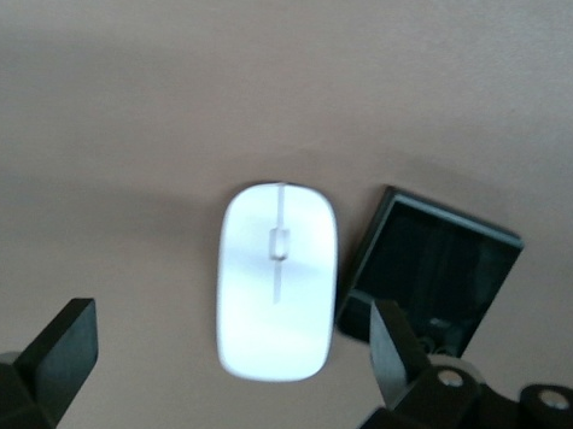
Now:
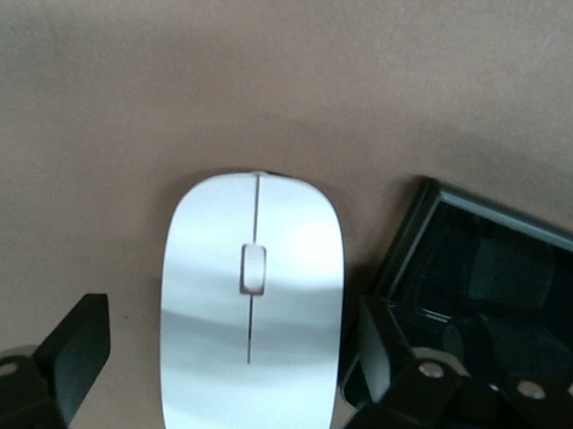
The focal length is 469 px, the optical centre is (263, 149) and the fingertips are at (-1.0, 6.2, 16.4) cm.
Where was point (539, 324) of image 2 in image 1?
[459, 281]
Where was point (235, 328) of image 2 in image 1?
[266, 282]
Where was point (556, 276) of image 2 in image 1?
[470, 249]
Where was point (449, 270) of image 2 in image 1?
[402, 245]
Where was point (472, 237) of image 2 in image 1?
[416, 224]
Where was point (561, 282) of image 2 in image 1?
[473, 253]
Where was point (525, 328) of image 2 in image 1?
[450, 284]
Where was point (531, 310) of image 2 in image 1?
[453, 271]
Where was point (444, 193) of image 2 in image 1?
[398, 196]
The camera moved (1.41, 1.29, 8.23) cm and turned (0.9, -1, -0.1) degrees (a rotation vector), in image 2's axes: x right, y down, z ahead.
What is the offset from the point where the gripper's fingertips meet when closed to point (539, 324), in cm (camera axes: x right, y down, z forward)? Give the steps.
Match in image 1: (459, 281)
Lens distortion: small
Without the rotation = (459, 281) rotated by (-0.9, 1, 0.1) degrees = (469, 290)
Shift in x = 469 - 539 = -70 px
Pixels from centre = 469 - 263 = 206 px
Depth = (focal length * move right - pixels from centre * move ahead) / shift = (469 * 1.41 - 206 * 8.23) / (-70) = (661.29 - 1695.38) / (-70) = -1034.09 / (-70) = 14.8 cm
Right of the camera = (x - centre x) * depth / focal length = (539 - 263) * 14.8 / 469 = 8.7 cm
Down from the camera = (y - centre y) * depth / focal length = (324 - 149) * 14.8 / 469 = 5.5 cm
Offset = (right, down, depth) - fingertips = (8.7, 5.5, 14.8) - (-1.0, 6.2, 16.4) = (9.7, -0.7, -1.6) cm
Between the fingers? no
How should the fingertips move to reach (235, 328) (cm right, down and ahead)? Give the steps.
Match in image 1: (266, 282)
Lens distortion: small
Without the rotation = (266, 282) rotated by (-0.9, 1, 0.1) degrees = (274, 290)
Shift in x = 274 - 235 = 39 px
Pixels from centre = 274 - 263 = 11 px
Depth = (focal length * move right - pixels from centre * move ahead) / shift = (469 * 1.41 - 11 * 8.23) / 39 = (661.29 - 90.53) / 39 = 570.76 / 39 = 14.6 cm
Right of the camera = (x - centre x) * depth / focal length = (235 - 263) * 14.6 / 469 = -0.9 cm
Down from the camera = (y - centre y) * depth / focal length = (328 - 149) * 14.6 / 469 = 5.6 cm
Offset = (right, down, depth) - fingertips = (-0.9, 5.6, 14.6) - (-1.0, 6.2, 16.4) = (0.1, -0.6, -1.8) cm
Between the fingers? yes
